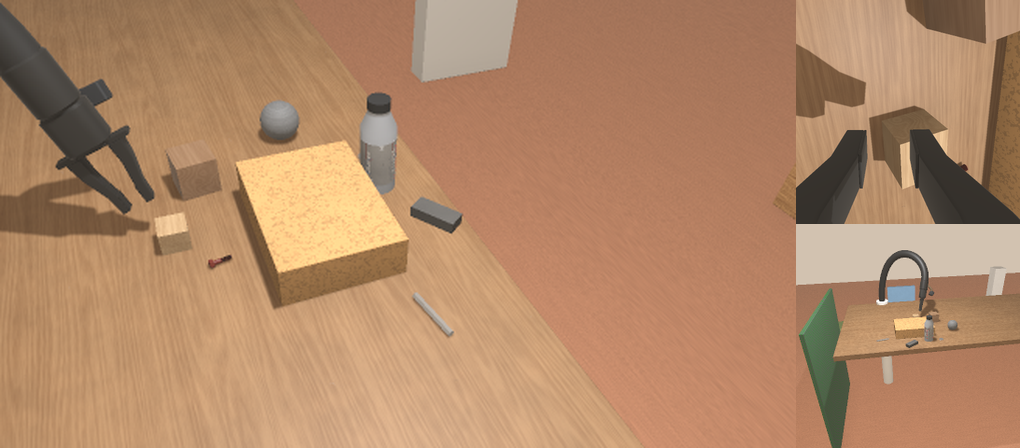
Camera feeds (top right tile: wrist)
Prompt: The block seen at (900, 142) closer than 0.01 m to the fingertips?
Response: No

